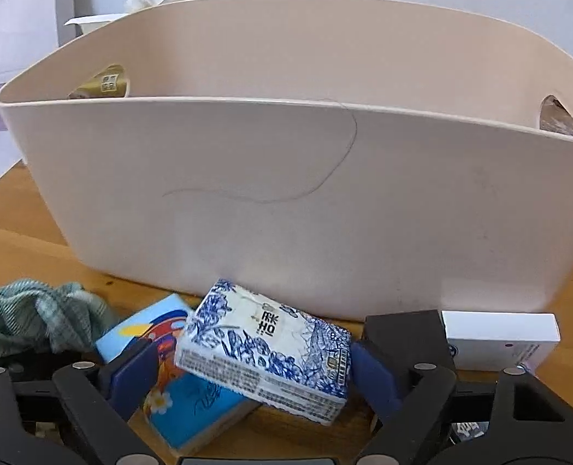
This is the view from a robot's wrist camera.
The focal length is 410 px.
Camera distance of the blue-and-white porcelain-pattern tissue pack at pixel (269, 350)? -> 13.6 cm
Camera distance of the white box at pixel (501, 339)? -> 15.2 cm
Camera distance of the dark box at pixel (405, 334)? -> 15.3 cm
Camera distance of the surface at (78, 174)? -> 15.4 cm
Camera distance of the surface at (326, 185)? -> 12.9 cm
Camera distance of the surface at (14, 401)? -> 6.5 cm
